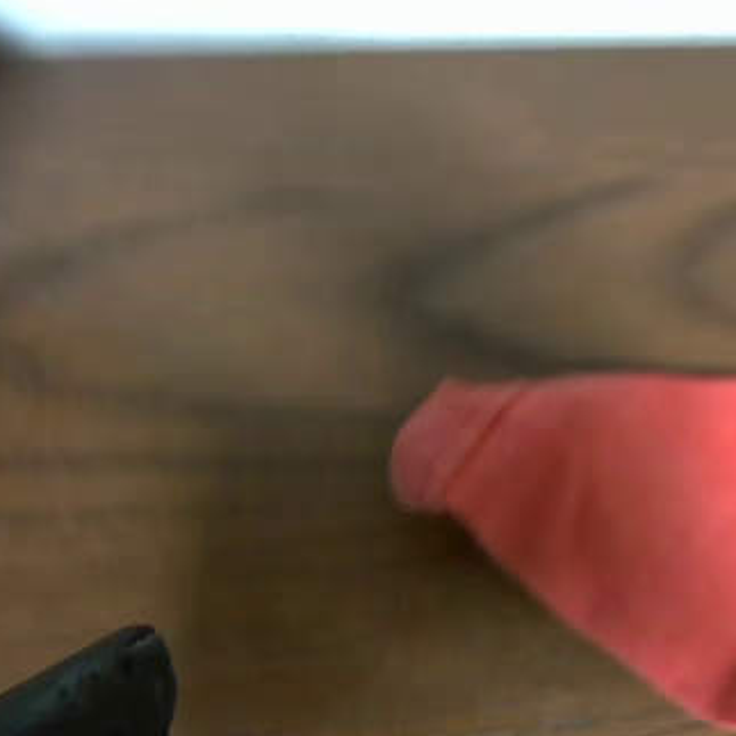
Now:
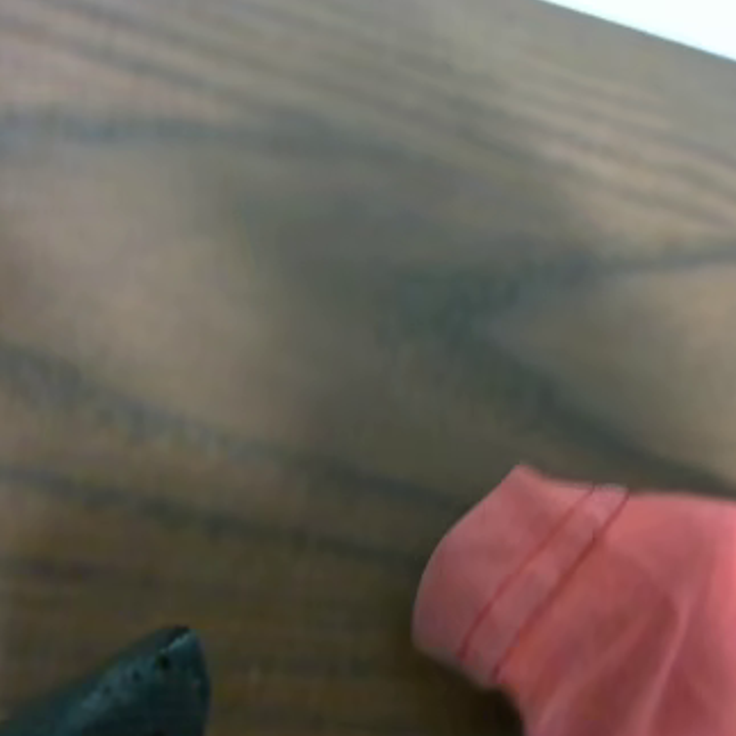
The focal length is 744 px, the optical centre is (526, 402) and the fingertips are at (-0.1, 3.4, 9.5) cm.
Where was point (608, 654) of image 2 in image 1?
[524, 484]
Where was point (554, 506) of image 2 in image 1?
[471, 401]
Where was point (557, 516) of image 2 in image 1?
[472, 407]
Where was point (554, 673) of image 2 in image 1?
[486, 499]
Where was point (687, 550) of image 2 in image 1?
[575, 411]
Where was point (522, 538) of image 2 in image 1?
[457, 425]
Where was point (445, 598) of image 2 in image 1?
[403, 469]
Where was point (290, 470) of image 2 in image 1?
[302, 419]
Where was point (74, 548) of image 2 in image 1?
[184, 497]
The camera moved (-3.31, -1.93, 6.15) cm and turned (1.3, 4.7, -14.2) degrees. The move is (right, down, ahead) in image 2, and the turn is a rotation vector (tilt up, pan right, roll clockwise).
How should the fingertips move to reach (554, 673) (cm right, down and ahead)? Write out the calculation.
Match in image 1: (486, 499)
Lens distortion: small
With the camera's turn undone = (486, 499) rotated by (-1.3, -4.7, 14.2) degrees = (400, 496)
Disparity in y = 496 - 673 = -177 px
Pixels from centre = 496 - 402 = 94 px
Depth = (focal length · move down - pixels from centre · move ahead) / disparity = (744 · (-1.93) - 94 · 6.15) / (-177) = (-1435.92 - 578.1) / (-177) = -2014.02 / (-177) = 11.4 cm
Right of the camera = (x - centre x) · depth / focal length = (554 - 526) · 11.4 / 744 = 0.4 cm
Down from the camera = (y - centre y) · depth / focal length = (673 - 402) · 11.4 / 744 = 4.2 cm
From the fingertips = (right, down, depth) - fingertips = (0.4, 4.2, 11.4) - (-0.1, 3.4, 9.5) = (0.5, 0.8, 1.9) cm
Between the fingers? maybe
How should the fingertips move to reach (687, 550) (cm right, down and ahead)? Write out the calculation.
Match in image 1: (575, 411)
Lens distortion: small
With the camera's turn undone = (575, 411) rotated by (-1.3, -4.7, 14.2) degrees = (509, 432)
Disparity in x = 509 - 687 = -178 px
Pixels from centre = 509 - 526 = -17 px
Depth = (focal length · move right - pixels from centre · move ahead) / disparity = (744 · (-3.31) - (-17) · 6.15) / (-178) = (-2462.64 - (-104.55)) / (-178) = -2358.09 / (-178) = 13.2 cm
Right of the camera = (x - centre x) · depth / focal length = (687 - 526) · 13.2 / 744 = 2.9 cm
Down from the camera = (y - centre y) · depth / focal length = (550 - 402) · 13.2 / 744 = 2.6 cm
From the fingertips = (right, down, depth) - fingertips = (2.9, 2.6, 13.2) - (-0.1, 3.4, 9.5) = (3.0, -0.8, 3.7) cm
Between the fingers? no
